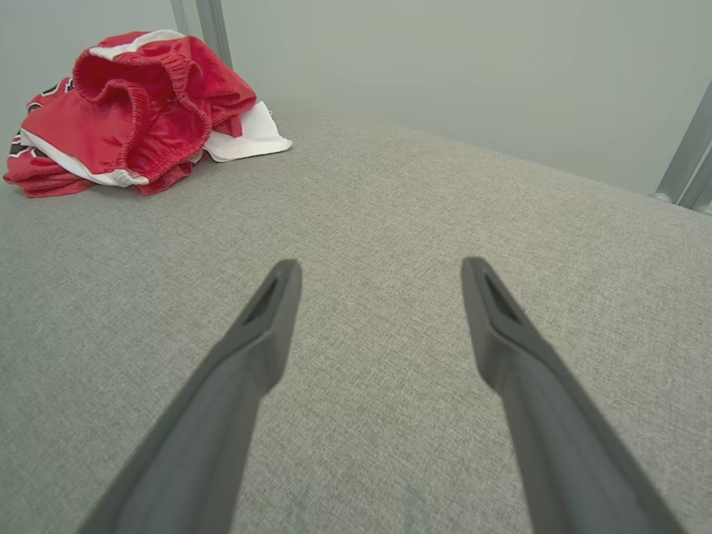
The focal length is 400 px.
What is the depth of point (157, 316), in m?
0.250
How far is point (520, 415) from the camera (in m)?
0.072
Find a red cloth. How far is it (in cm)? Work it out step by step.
Pixel: (121, 126)
Edges: (31, 196), (213, 52)
Span in the image = √((213 - 31)² + (196 - 52)²) = 232 px
True span ≈ 21.3 cm
Depth = focal length × true span / span in the image = 400 × 21.3 / 232 = 36.7 cm
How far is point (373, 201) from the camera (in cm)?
33.5
